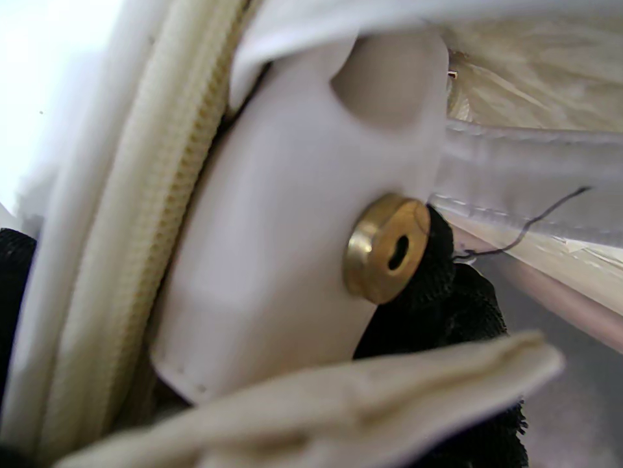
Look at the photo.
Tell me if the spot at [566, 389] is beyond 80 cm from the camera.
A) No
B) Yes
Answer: A) No
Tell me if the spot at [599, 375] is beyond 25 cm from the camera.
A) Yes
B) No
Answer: A) Yes
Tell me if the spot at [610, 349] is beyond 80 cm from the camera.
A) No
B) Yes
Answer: A) No
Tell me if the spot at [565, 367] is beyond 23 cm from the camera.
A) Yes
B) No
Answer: A) Yes
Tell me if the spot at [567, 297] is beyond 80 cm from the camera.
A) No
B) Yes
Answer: A) No
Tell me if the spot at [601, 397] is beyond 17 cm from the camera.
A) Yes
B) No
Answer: A) Yes
